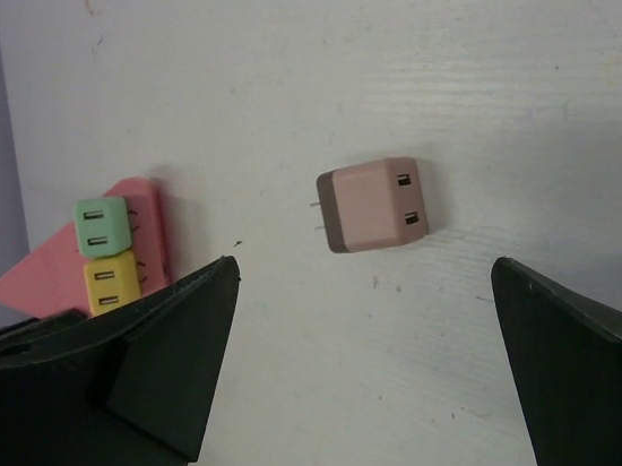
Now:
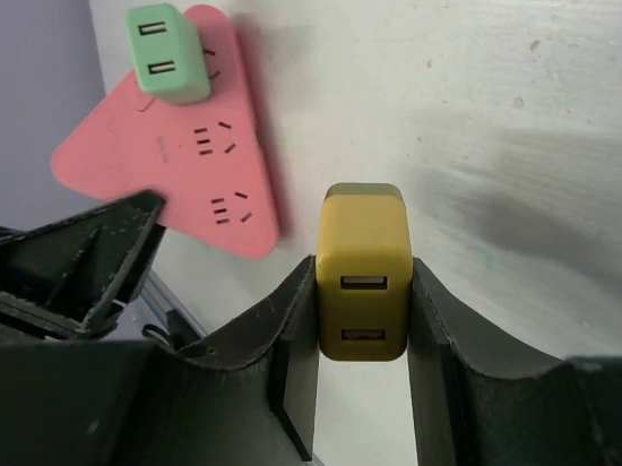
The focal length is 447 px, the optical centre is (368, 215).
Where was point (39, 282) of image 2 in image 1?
out of view
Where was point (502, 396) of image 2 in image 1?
on the gripper
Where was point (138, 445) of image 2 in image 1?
on the gripper
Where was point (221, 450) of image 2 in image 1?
on the gripper
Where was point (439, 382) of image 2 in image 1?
on the gripper
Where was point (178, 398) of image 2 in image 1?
on the gripper
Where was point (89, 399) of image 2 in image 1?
on the gripper
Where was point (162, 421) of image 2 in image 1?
on the gripper
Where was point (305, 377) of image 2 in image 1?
on the gripper
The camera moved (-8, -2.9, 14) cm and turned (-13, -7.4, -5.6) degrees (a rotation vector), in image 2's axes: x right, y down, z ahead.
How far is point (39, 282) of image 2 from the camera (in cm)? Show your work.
In image 1: out of view, so can't triangulate
Depth by eye ≈ 23.9 cm
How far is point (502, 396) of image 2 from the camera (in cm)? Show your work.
In image 1: it moves with the camera, so can't triangulate
Depth by eye ≈ 3.2 cm
